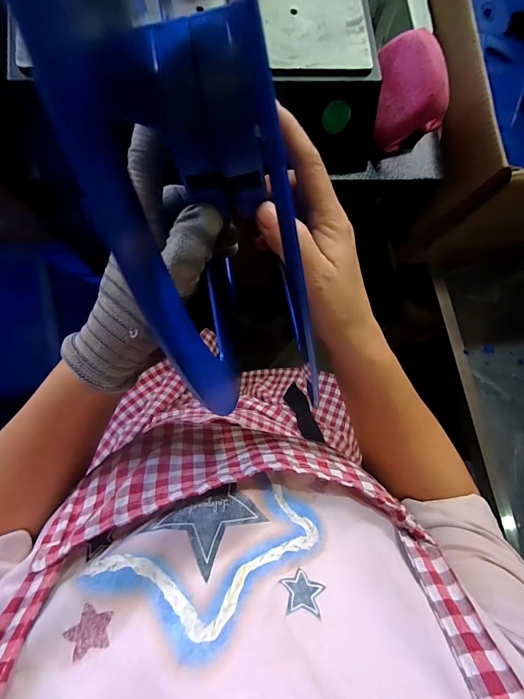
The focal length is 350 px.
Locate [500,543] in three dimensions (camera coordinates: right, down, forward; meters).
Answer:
(0.174, 0.141, 0.254)

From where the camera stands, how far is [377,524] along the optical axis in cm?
22.9

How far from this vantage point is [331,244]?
0.696 feet

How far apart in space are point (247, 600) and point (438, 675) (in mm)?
95

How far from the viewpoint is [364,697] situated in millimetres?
154

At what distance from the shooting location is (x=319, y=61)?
1.222ft

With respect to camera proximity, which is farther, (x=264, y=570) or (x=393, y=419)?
(x=393, y=419)

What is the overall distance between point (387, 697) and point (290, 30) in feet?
1.774

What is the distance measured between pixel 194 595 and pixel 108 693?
0.167 feet

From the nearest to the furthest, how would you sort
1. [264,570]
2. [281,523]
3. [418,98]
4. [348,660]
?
1. [348,660]
2. [264,570]
3. [281,523]
4. [418,98]

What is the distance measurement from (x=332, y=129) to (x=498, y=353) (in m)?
0.528

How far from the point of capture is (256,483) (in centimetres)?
22.9

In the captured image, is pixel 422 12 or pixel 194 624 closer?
pixel 194 624

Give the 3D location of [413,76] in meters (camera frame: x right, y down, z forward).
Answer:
(0.176, -0.316, 0.405)

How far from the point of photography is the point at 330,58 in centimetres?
37.3

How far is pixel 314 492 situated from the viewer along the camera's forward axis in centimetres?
23.7

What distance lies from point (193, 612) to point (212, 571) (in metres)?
0.023

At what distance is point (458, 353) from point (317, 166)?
0.583 meters

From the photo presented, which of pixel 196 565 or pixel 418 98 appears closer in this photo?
pixel 196 565

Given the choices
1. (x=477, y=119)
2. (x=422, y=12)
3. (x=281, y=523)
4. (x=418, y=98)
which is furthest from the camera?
(x=422, y=12)

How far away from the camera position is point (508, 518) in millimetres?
626

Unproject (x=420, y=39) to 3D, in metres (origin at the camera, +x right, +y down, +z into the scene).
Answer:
(0.182, -0.356, 0.401)

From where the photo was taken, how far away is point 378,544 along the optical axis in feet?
0.720
